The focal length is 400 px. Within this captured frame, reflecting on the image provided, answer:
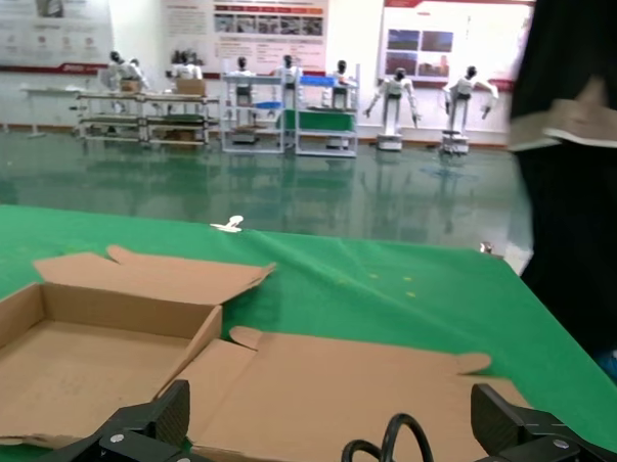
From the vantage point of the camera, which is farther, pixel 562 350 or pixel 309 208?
pixel 309 208

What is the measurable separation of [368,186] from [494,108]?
277.4cm

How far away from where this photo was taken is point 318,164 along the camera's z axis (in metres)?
4.986

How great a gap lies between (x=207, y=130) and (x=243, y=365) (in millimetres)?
5525

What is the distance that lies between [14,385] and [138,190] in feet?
11.742

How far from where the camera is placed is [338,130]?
506.3 cm

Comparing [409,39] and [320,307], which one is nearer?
[320,307]

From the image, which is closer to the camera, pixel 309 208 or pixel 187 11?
pixel 309 208

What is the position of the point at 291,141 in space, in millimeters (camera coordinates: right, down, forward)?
(-233, -1210, 5417)

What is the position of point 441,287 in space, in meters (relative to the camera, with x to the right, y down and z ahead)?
(0.225, 0.096, 0.673)

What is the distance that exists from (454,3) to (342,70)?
1.832 metres

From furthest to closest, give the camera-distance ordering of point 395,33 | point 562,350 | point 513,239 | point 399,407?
1. point 395,33
2. point 513,239
3. point 562,350
4. point 399,407

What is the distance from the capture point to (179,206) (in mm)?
3348

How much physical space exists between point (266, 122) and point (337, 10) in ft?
5.992

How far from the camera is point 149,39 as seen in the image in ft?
18.971

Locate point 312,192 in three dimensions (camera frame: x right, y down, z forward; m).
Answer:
(0.041, -0.371, 3.881)

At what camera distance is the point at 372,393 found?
41.7 centimetres

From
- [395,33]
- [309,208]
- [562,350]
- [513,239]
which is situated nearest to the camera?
[562,350]

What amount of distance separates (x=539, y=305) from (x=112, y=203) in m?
3.385

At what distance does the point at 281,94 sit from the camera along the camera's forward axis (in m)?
5.062

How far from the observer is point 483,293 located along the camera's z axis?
25.78 inches

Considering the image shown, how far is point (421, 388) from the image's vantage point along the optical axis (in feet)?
1.403

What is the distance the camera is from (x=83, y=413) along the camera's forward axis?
1.281 feet
